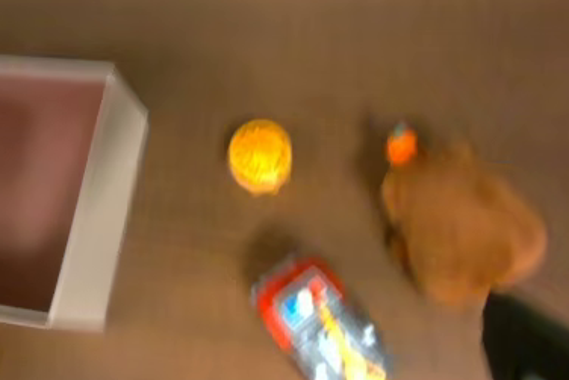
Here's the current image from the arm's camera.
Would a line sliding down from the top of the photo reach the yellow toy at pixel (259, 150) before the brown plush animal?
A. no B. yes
B
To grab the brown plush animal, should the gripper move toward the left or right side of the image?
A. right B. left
A
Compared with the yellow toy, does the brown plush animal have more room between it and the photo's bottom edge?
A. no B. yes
A
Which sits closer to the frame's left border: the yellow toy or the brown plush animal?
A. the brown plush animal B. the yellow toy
B
